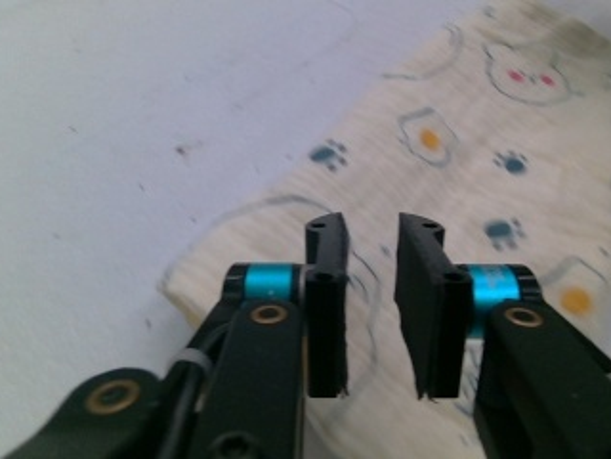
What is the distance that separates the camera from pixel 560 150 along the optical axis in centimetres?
20.2

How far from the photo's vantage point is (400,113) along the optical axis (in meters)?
0.200

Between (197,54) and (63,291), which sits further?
(197,54)

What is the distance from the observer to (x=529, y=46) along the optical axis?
240mm

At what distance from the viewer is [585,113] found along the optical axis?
0.219m

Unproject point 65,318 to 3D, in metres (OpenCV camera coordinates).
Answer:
(-0.085, 0.031, 0.151)

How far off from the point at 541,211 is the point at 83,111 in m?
0.230

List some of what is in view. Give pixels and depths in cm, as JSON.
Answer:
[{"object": "cloth", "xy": [508, 144], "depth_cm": 20.5}]

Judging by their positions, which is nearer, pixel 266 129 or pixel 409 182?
pixel 409 182

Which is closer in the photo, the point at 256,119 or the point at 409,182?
the point at 409,182

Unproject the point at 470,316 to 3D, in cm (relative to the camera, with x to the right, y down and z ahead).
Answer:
(3.1, 1.6, 7.7)

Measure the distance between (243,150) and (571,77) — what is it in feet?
0.650

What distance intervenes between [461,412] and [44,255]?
0.526 feet

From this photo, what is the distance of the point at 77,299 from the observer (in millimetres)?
156

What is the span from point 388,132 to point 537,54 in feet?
0.412

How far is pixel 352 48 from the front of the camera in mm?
269

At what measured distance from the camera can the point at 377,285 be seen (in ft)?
0.487

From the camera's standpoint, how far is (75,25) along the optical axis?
27.1 centimetres
